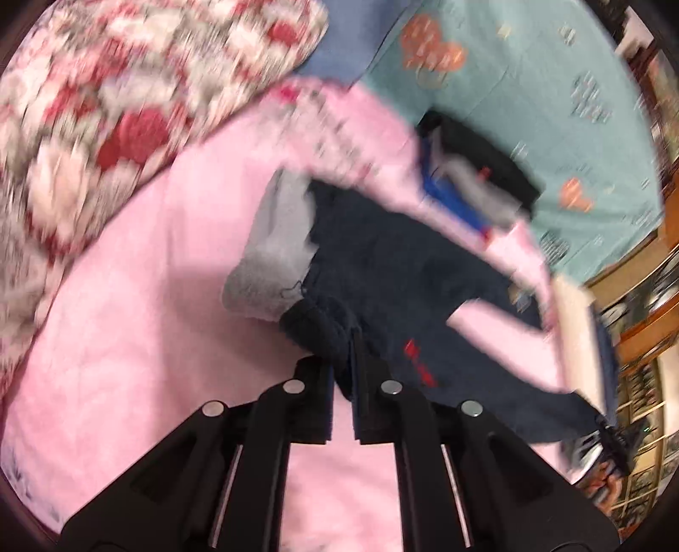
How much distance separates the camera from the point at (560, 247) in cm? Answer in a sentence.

In camera coordinates, the point at (560, 247) has a depth of 69.0 centimetres.

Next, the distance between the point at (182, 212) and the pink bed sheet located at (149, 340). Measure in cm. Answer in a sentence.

The distance separating the point at (182, 212) and the pink bed sheet located at (149, 340) is roughly 12.1 centimetres.

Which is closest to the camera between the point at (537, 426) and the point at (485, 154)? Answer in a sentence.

Looking at the point at (537, 426) and the point at (485, 154), what sits nearer the lens is the point at (537, 426).

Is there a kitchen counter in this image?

no

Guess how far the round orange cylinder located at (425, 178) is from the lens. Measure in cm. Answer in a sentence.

I can't tell, because I don't see any round orange cylinder.

